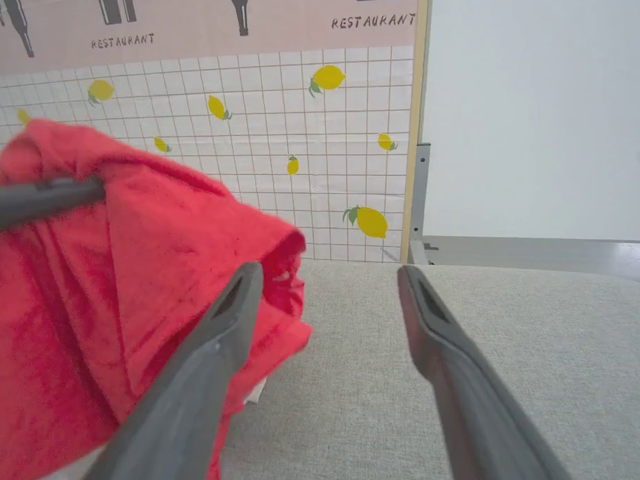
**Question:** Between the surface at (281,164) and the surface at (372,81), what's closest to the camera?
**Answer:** the surface at (372,81)

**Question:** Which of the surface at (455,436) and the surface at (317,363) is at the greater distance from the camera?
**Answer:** the surface at (317,363)

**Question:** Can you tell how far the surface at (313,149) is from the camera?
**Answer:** 86.9 cm

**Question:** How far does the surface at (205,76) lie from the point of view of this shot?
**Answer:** 82.8 cm

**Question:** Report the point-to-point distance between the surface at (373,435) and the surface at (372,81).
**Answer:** 74.3 cm

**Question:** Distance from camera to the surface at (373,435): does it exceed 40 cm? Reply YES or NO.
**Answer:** NO

